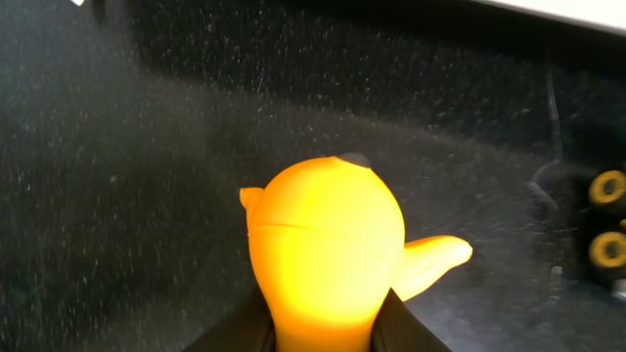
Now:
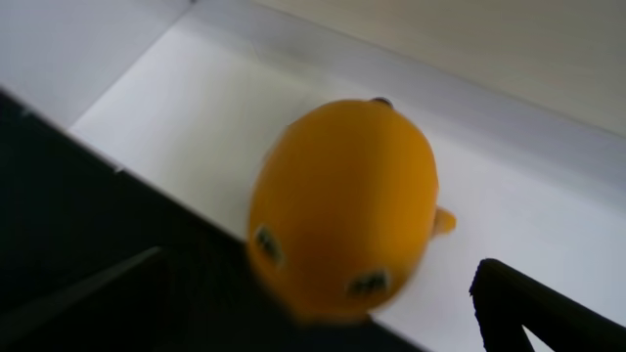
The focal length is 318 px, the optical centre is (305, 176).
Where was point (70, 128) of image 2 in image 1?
out of view
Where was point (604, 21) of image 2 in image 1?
out of view
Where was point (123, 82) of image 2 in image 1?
out of view
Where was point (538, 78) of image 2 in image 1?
out of view
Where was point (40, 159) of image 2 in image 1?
out of view
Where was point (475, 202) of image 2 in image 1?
out of view
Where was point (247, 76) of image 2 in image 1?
out of view
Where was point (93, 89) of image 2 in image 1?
out of view
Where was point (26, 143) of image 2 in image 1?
out of view
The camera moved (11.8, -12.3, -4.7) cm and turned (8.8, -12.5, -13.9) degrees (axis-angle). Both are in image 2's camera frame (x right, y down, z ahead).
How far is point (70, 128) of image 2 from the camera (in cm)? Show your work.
In image 1: out of view, so can't triangulate
Depth by eye ~ 27.2 cm
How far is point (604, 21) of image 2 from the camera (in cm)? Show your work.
In image 1: out of view, so can't triangulate
Depth by eye ~ 18.1 cm
